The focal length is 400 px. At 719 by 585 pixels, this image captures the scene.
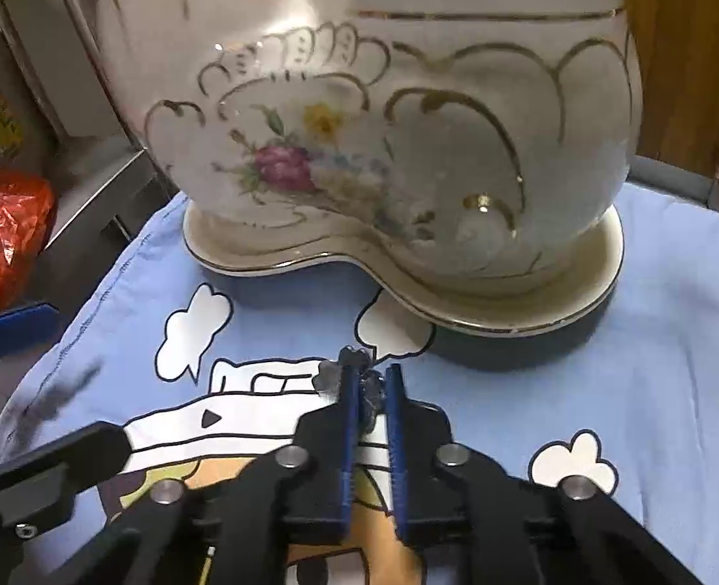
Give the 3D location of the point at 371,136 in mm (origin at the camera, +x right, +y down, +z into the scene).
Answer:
(2, -34, 82)

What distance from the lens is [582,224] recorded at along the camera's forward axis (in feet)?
0.304

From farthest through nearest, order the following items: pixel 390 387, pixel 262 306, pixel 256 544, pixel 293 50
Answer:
pixel 262 306 > pixel 390 387 > pixel 293 50 > pixel 256 544

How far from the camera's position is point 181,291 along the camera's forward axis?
0.175 m

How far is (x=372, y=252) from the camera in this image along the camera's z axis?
0.136 meters

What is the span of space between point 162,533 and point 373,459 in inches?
2.76

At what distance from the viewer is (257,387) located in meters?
0.139

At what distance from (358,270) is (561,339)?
81mm

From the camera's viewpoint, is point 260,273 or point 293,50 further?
point 260,273

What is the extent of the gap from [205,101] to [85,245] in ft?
1.250

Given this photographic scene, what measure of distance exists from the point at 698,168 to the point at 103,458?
114.2cm

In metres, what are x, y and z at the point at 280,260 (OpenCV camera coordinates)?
(-0.029, -0.012, 0.145)

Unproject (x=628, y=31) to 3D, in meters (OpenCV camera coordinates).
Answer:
(0.061, -0.059, 0.061)

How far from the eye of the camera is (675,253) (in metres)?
0.130

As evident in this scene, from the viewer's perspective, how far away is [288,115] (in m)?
0.093

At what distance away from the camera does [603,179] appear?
3.16 inches

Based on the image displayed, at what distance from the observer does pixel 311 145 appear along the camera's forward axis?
3.85 inches

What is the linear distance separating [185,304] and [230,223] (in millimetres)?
52

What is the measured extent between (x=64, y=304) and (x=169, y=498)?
16.39 inches

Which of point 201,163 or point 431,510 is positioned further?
point 201,163

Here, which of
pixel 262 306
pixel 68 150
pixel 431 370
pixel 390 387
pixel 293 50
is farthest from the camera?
pixel 68 150

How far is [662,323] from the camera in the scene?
0.382 feet

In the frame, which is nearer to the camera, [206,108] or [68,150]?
[206,108]
